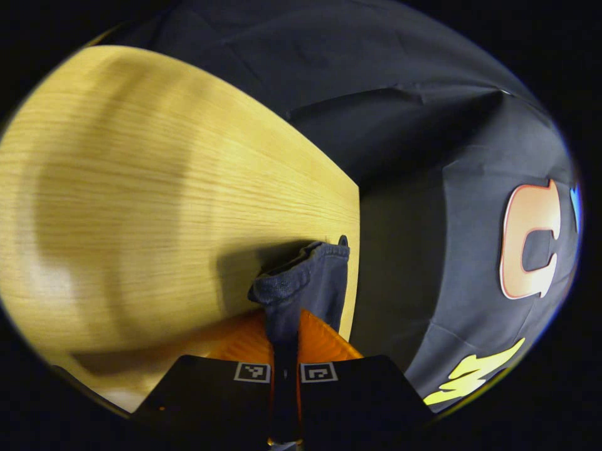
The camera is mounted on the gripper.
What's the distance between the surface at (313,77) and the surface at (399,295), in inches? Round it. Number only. 24
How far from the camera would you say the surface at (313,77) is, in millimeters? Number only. 349
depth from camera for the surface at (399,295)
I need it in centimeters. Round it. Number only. 40
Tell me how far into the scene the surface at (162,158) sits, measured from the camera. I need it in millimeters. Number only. 89
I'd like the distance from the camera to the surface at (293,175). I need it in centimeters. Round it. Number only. 22
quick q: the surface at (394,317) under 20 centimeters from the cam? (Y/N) N
